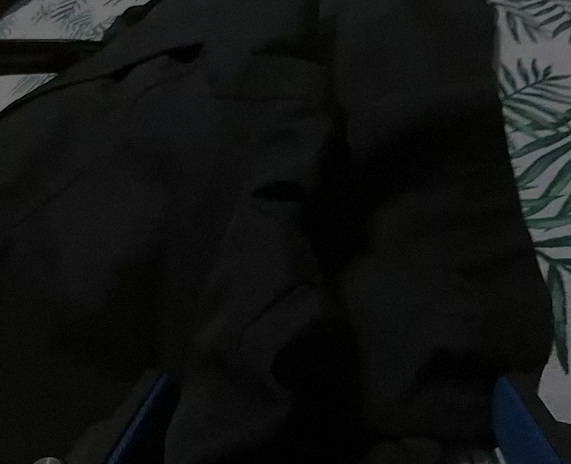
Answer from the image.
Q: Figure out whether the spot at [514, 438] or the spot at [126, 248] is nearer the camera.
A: It looks like the spot at [514, 438] is nearer.
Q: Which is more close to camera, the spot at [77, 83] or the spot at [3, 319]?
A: Going with the spot at [3, 319].
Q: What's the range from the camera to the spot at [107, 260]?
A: Its depth is about 5.0 inches.
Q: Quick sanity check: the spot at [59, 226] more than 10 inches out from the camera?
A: No
